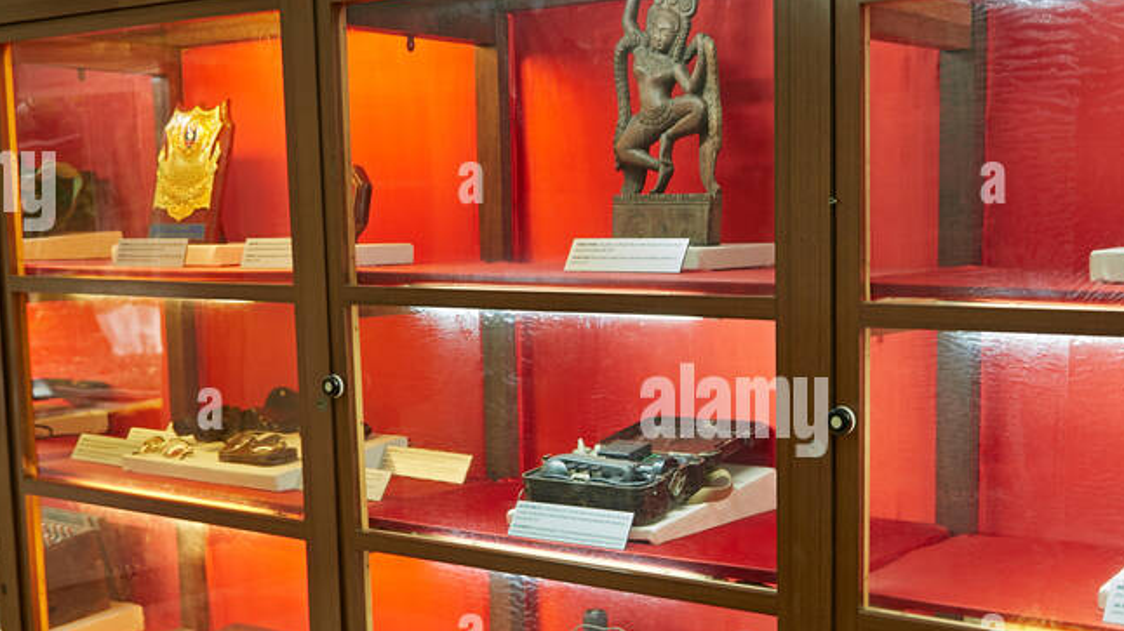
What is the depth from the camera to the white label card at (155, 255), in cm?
296.9
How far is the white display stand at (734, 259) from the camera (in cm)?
223.0
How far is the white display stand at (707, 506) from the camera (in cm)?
228.5
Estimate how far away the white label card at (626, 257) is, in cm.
227.0
